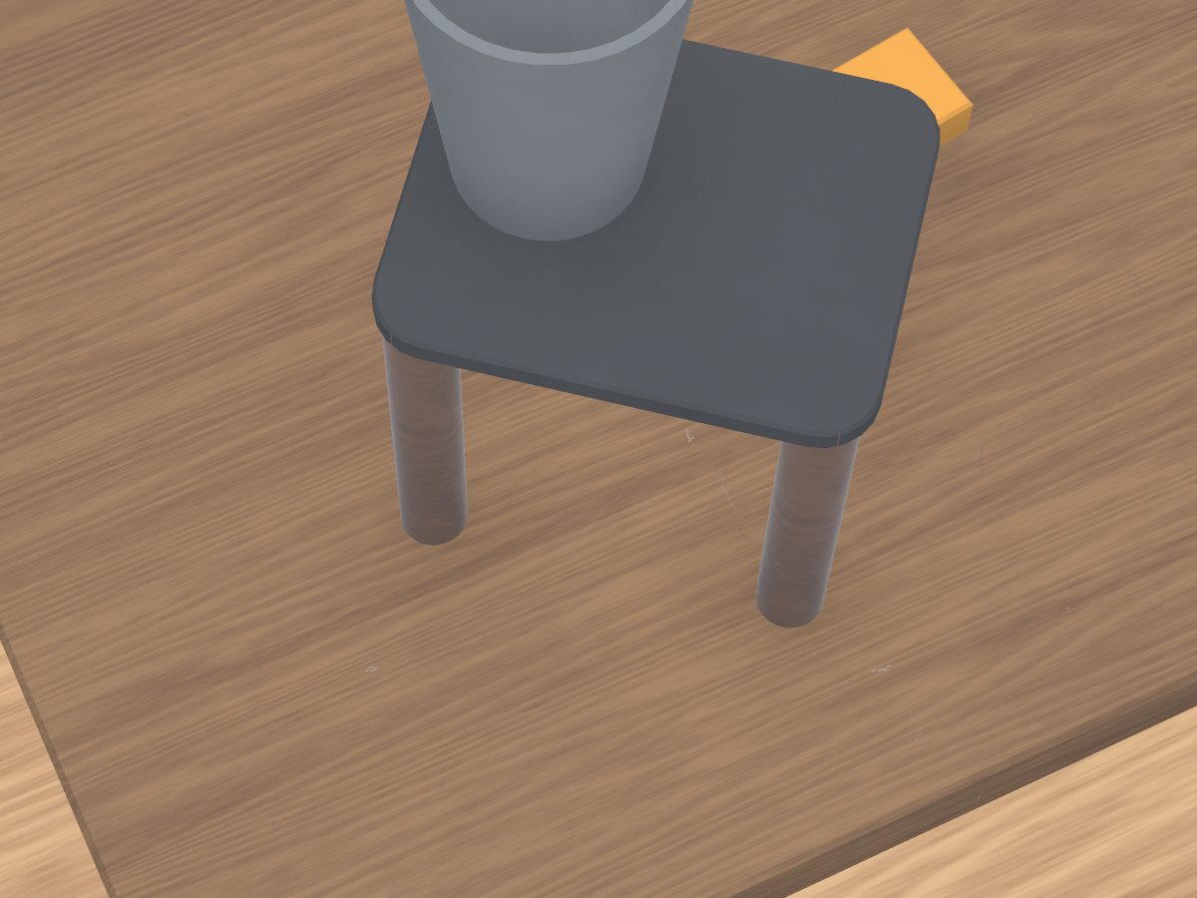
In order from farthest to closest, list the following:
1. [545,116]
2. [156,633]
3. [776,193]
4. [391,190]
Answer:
[391,190], [156,633], [776,193], [545,116]

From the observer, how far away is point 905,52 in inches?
33.86

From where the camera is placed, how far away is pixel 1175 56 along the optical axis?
2.889 feet

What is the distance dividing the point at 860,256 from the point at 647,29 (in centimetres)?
10.7

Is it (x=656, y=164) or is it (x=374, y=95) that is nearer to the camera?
(x=656, y=164)

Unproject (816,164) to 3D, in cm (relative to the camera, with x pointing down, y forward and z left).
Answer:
(-7.0, 72.3, -5.4)

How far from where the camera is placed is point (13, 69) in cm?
87.1

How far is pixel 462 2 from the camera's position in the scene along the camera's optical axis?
0.691 meters

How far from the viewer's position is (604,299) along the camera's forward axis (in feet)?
2.314

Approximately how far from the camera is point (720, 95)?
731 millimetres

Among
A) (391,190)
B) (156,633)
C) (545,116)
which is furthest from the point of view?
(391,190)

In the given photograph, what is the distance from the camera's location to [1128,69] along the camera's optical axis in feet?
2.882

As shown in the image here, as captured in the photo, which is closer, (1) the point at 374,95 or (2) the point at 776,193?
(2) the point at 776,193

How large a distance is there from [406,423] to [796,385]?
0.348 feet

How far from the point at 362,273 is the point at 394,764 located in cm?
14.9

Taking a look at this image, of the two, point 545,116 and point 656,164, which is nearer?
point 545,116

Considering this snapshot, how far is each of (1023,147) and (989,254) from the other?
0.127ft

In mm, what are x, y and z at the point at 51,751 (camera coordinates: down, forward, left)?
(80, 779, 145)

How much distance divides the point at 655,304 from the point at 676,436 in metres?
0.121

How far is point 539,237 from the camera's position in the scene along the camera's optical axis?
71.0 cm

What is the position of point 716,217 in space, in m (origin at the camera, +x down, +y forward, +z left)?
(-0.056, 0.716, -0.029)

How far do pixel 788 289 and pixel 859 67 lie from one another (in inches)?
6.68

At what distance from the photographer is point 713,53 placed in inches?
29.00
